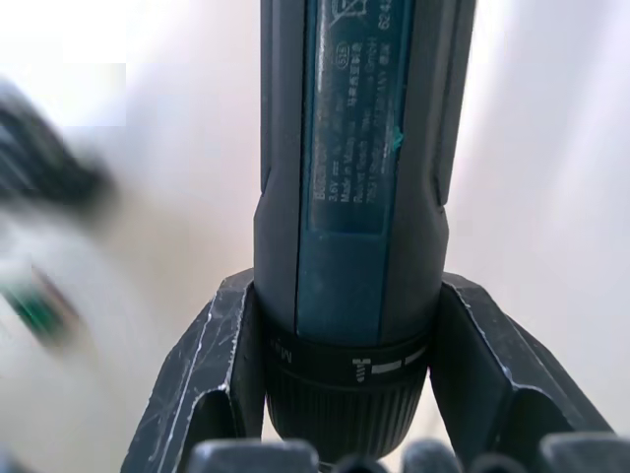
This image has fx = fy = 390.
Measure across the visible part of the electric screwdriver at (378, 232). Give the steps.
Real size ≈ 3.5 cm
Endpoints: (255, 229), (447, 235)
Size in the image = sqrt((447 - 255)^2 + (235 - 229)^2) = 192 px
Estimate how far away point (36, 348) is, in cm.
25.3
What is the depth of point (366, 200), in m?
0.061
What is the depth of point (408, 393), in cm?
7.8
